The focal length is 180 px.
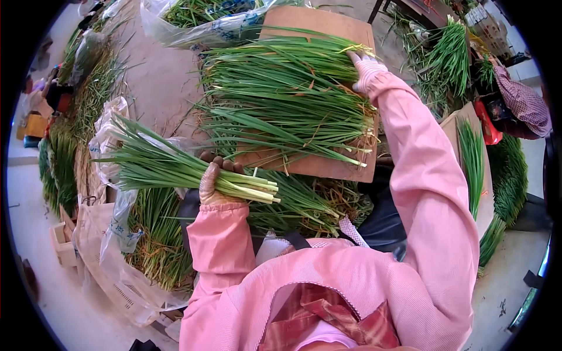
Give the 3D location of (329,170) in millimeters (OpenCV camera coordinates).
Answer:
(108, -16, 415)

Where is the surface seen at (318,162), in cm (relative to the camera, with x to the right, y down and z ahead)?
(8.1, -3.6, 41.1)

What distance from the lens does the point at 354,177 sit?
0.416 meters

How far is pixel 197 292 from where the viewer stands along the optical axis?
276 millimetres

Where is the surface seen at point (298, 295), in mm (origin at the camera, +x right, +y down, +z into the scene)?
(23, 176, 227)

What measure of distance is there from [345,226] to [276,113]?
344 mm

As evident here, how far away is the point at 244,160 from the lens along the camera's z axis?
415 millimetres

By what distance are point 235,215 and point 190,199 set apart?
12.8 cm

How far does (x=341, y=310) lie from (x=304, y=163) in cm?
33.1

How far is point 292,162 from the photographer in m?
0.410

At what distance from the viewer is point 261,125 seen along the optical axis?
1.274ft

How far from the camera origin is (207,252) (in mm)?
275

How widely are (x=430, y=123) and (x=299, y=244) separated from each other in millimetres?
357

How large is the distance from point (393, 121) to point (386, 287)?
0.270 meters

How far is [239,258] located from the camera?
303 millimetres

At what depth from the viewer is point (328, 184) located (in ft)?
1.844

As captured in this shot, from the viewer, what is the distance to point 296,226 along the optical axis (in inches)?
21.28
